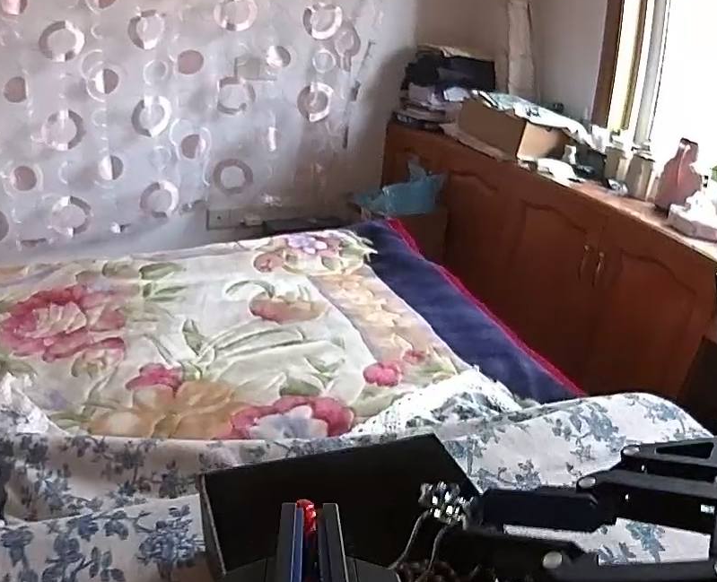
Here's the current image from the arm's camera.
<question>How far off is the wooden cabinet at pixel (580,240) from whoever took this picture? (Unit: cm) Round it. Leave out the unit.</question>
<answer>153</answer>
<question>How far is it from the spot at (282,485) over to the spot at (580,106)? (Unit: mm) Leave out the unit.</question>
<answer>2051</answer>
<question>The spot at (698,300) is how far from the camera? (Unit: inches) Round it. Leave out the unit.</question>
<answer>47</answer>
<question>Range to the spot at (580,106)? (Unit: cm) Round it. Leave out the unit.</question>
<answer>191</answer>
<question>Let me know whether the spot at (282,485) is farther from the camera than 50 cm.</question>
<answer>no</answer>
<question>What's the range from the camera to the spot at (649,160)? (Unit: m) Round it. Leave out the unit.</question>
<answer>1.55</answer>
